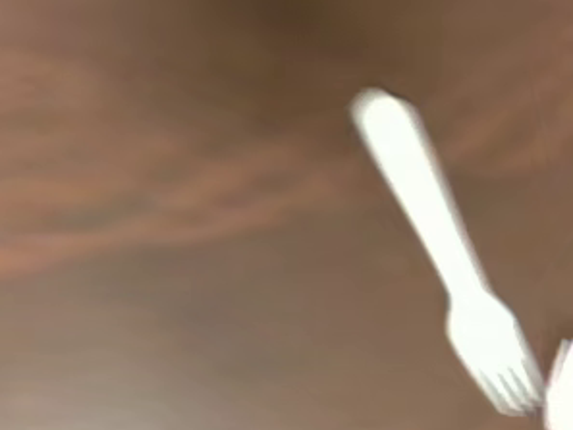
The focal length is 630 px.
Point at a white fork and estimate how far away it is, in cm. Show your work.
Location: (485, 334)
Opposite edges: (369, 92), (522, 413)
Span in the image = sqrt((522 - 369)^2 + (413 - 92)^2) = 356 px
Physical span ≈ 17.0 cm
Depth = focal length * physical span / span in the image = 630 * 17.0 / 356 = 30.1 cm
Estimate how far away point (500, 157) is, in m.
0.302
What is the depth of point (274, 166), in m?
0.293
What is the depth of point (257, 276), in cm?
29.0
